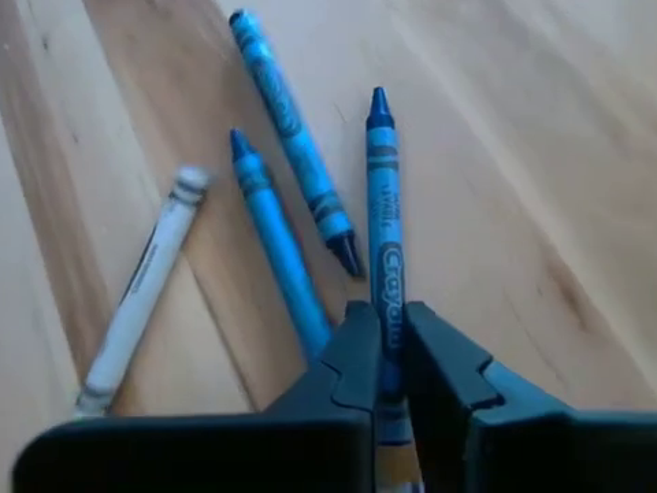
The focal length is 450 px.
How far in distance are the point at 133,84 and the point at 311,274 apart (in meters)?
0.090

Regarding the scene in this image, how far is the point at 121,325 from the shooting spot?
0.403 ft

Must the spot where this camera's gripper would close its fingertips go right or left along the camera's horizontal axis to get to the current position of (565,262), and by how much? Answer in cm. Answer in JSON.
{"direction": "right", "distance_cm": 3.9}

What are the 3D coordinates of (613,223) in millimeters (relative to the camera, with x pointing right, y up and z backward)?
(68, 5, -101)

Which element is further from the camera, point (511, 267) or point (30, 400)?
point (30, 400)

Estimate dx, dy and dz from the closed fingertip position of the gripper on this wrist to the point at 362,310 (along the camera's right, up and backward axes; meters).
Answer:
(-0.010, 0.004, 0.009)

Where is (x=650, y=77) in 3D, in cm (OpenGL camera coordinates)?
(8.1, 4.3, -10.5)

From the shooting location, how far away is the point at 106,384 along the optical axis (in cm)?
12.0

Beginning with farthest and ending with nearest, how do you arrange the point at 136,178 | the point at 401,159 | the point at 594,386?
1. the point at 136,178
2. the point at 401,159
3. the point at 594,386

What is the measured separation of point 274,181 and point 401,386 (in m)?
0.066

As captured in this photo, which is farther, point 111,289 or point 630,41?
point 111,289

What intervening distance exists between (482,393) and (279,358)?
0.211ft

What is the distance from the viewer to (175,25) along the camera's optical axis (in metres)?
0.150

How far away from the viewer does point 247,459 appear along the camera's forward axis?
0.115ft

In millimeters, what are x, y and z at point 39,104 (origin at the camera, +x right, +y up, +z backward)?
(-100, 49, -158)

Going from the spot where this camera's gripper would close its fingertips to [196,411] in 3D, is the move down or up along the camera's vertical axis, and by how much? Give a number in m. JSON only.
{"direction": "down", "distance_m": 0.025}

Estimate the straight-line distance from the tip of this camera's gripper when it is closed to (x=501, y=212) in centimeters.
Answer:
3.7

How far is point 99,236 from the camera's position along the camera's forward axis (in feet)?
0.458

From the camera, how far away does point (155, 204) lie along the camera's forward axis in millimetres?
137

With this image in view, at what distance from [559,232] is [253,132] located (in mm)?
88

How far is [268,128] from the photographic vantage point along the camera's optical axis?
132 mm

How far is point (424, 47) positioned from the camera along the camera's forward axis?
0.124 m

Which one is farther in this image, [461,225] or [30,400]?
[30,400]

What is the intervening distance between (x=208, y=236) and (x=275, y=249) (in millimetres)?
25

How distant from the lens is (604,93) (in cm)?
10.8

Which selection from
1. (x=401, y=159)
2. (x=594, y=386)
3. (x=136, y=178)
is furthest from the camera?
(x=136, y=178)

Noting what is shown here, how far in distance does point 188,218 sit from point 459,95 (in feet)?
0.270
